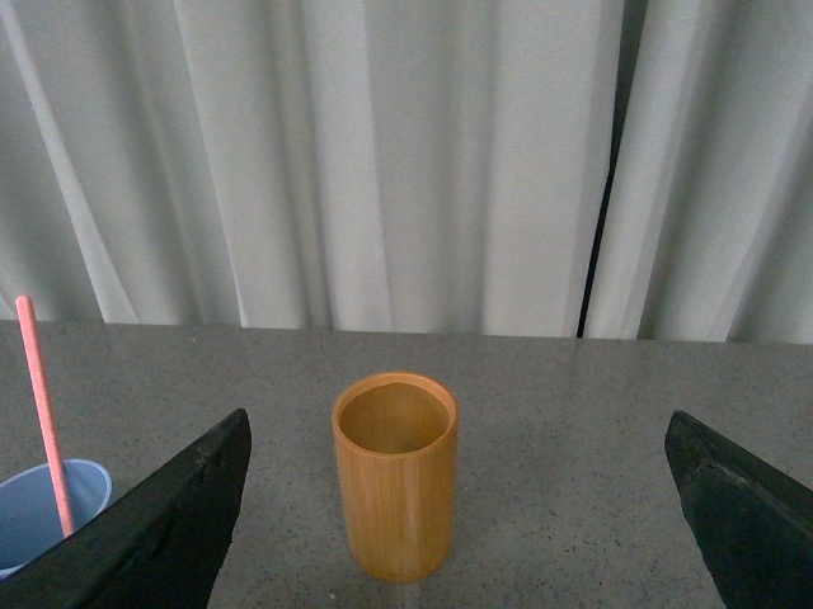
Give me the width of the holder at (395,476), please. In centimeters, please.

7.4 cm

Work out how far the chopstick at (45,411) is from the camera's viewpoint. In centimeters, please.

31.4 cm

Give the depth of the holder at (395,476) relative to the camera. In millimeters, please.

298 mm

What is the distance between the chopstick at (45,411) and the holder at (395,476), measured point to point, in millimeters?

223 mm

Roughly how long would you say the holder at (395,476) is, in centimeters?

14.9 cm

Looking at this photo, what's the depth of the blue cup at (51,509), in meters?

0.328 m

